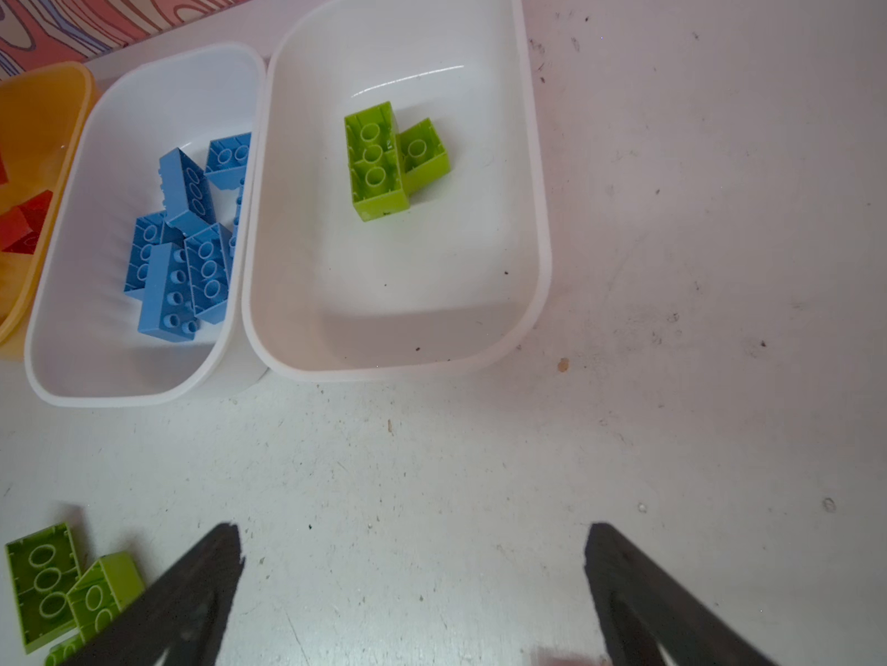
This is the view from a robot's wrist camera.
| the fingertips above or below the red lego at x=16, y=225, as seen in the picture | Below |
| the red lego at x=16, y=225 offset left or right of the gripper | Left by 29.5 centimeters |
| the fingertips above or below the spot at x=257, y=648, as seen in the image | Above |
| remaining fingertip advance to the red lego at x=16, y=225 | 23.0 centimeters |
